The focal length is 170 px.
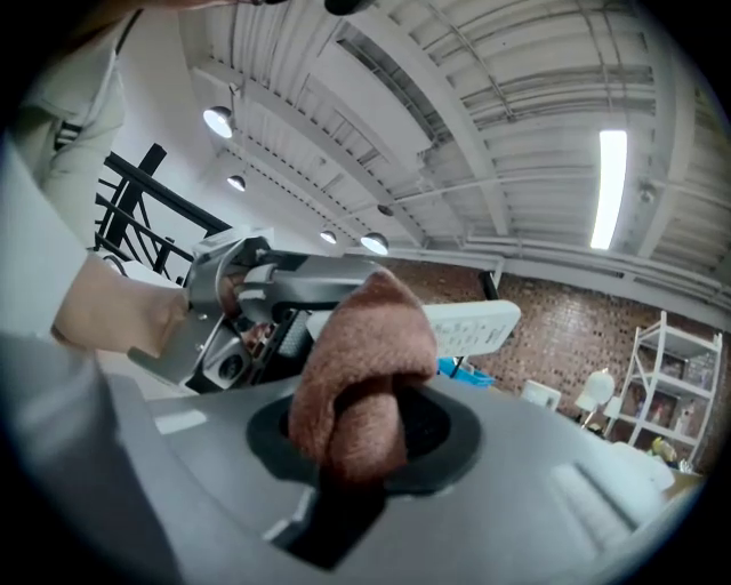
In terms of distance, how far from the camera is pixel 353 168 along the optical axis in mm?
2665

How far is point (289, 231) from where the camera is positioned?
5.66m

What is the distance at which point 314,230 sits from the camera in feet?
20.08

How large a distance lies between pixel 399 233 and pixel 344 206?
1.74m

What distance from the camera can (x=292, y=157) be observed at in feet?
10.61

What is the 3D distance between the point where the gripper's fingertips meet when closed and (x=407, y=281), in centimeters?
381.2

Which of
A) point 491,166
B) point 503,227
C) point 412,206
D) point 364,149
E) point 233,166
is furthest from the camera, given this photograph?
point 233,166

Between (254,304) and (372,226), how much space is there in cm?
506.8

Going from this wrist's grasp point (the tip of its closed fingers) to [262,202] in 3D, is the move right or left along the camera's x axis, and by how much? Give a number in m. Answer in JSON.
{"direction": "left", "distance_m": 3.579}

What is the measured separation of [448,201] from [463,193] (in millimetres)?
249

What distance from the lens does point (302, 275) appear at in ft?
0.33

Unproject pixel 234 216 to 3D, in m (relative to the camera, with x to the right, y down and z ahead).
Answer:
(-4.361, -2.240, 4.582)

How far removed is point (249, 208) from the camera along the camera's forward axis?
188.42 inches

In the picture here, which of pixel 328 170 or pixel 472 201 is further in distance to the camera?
pixel 328 170

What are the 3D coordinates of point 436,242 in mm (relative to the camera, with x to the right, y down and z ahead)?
(1561, -959, 3696)

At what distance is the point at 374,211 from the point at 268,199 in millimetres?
3860

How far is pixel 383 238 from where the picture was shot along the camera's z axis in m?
2.94

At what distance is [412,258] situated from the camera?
4017mm

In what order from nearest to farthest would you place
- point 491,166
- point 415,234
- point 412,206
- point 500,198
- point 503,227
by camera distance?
point 491,166, point 500,198, point 503,227, point 412,206, point 415,234

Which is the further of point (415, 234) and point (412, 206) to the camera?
point (415, 234)

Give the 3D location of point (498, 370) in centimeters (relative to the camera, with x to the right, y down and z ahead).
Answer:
(169.9, 111.9, 178.9)

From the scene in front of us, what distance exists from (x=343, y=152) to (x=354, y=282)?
331.3 cm

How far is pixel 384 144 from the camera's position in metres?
1.86

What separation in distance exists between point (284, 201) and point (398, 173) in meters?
4.57

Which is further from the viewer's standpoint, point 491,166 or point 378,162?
point 378,162

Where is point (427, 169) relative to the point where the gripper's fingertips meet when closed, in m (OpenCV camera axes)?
(0.783, -1.555, 1.824)
